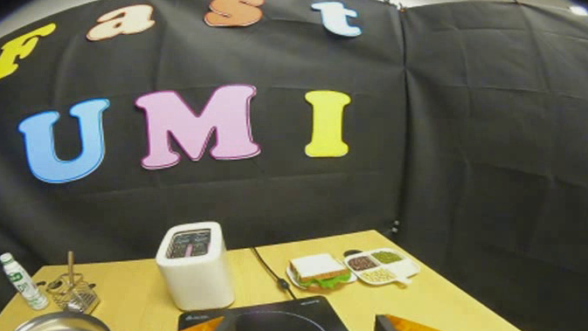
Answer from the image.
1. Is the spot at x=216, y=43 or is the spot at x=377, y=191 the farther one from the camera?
spot at x=377, y=191
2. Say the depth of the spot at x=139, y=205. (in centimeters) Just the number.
68.4
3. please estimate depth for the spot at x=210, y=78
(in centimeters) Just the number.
69.4
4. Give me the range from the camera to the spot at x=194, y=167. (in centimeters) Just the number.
72.5
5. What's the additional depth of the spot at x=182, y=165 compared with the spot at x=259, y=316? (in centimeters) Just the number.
35.5
